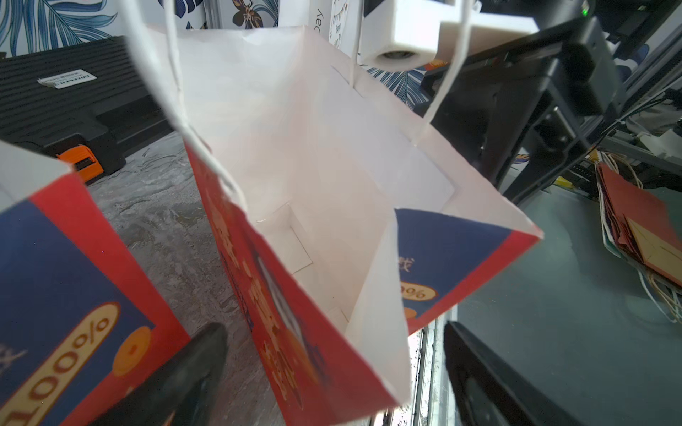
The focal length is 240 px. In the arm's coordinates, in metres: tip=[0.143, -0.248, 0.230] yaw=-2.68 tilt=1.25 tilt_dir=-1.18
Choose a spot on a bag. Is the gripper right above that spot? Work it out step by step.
Bag: at (91, 330)
Going straight down, the gripper lands at: (296, 407)
Offset right in the image: about -0.100 m
Offset up in the image: about 0.003 m
Image right, in the arm's axes = (cos(yaw), sin(yaw)) = (cos(-2.68), sin(-2.68)) = (-0.895, -0.445)
Image up, in the arm's axes = (-sin(yaw), cos(yaw)) = (0.445, -0.895)
Move = offset right * image right + offset up * image up = -0.100 * (-0.895, -0.445) + 0.003 * (0.445, -0.895) = (0.091, 0.042) m
Goal = tip + move = (0.143, -0.248) + (0.091, 0.042) = (0.234, -0.206) m
Distance to move = sqrt(0.091^2 + 0.042^2) = 0.100 m
Lined up (within 0.02 m)? 0.100 >= 0.02, so no
